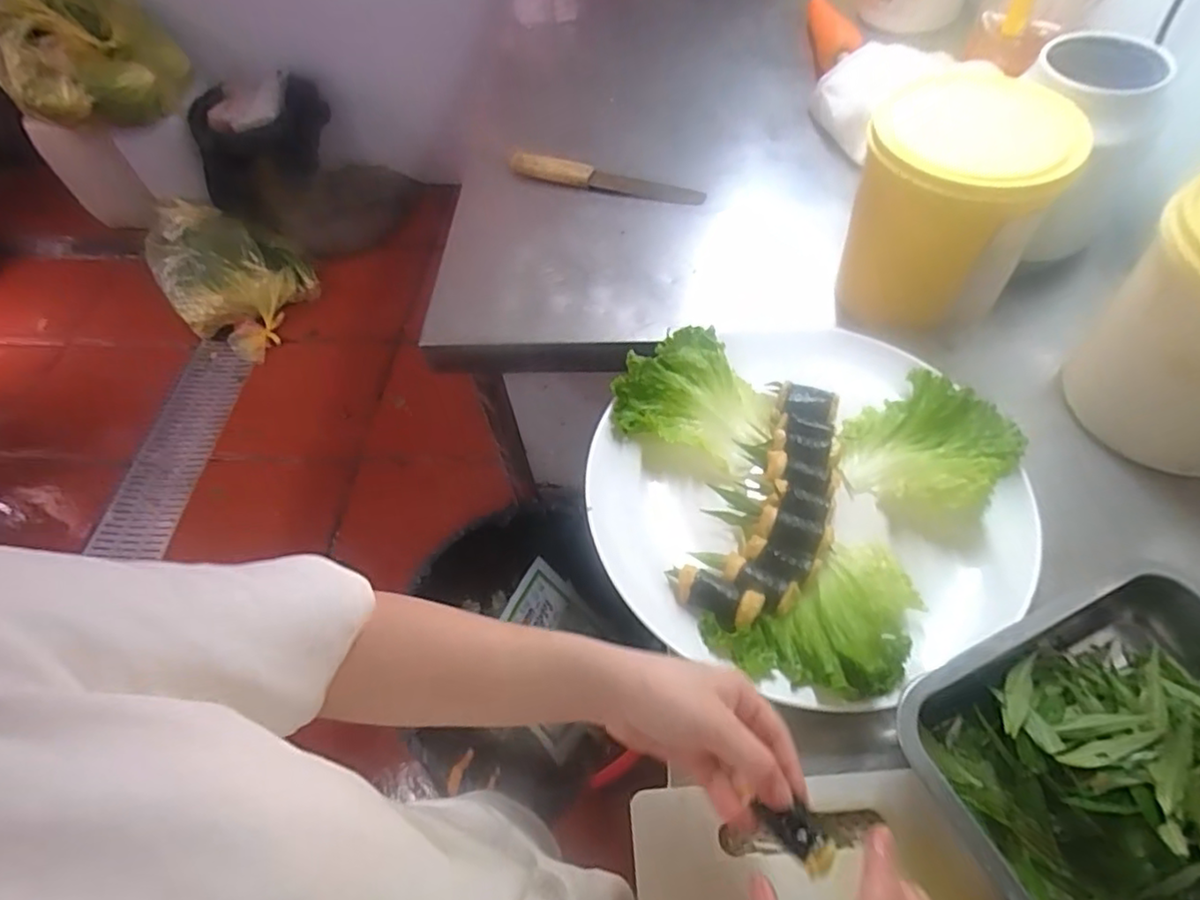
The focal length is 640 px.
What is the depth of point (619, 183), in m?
0.852
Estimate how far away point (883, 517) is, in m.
0.502
